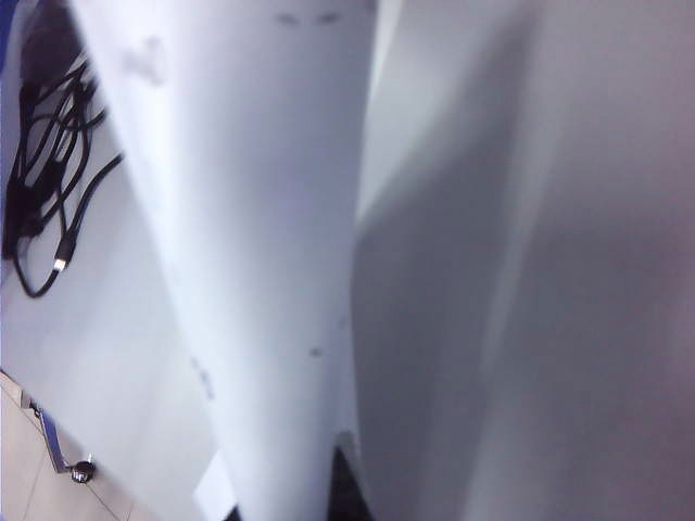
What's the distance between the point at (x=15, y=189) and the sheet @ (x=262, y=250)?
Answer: 51.5 cm
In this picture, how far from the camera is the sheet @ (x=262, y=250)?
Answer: 6.2 cm
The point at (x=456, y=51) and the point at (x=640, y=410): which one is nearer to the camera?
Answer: the point at (x=640, y=410)
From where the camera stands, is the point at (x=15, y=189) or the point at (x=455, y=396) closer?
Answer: the point at (x=455, y=396)
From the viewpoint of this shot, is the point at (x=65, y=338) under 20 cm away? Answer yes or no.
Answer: no
